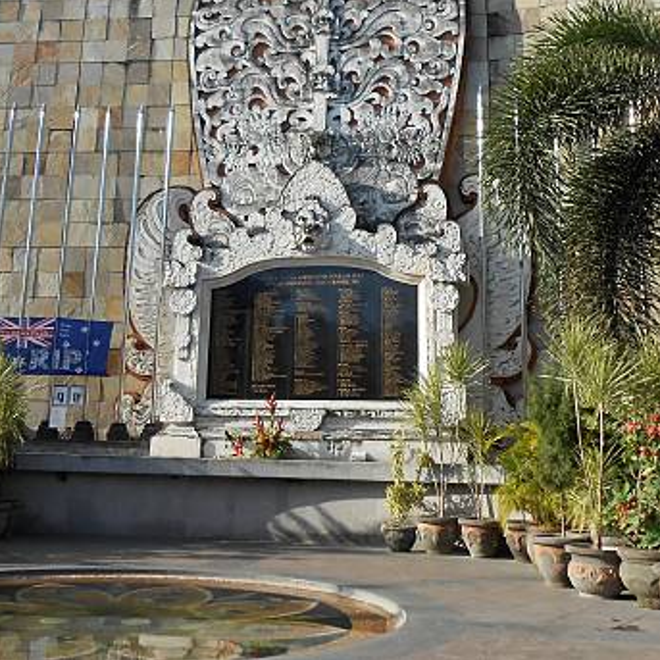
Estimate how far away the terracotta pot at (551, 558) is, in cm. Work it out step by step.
Opposite edges: (552, 535), (552, 587)
Actual span ≈ 35.8 cm
Span in the image = 587 - 535 = 52 px
Focal length ≈ 960 px
Distance from the camera = focal length · actual span / span in the image = 960 · 35.8 / 52 = 660.9 cm
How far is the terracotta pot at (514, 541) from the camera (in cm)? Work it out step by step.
Opposite edges: (516, 519), (517, 561)
Actual span ≈ 34.7 cm
Span in the image = √((517 - 516)² + (561 - 519)²) = 42 px
Distance from the camera = focal length · actual span / span in the image = 960 · 34.7 / 42 = 793.1 cm
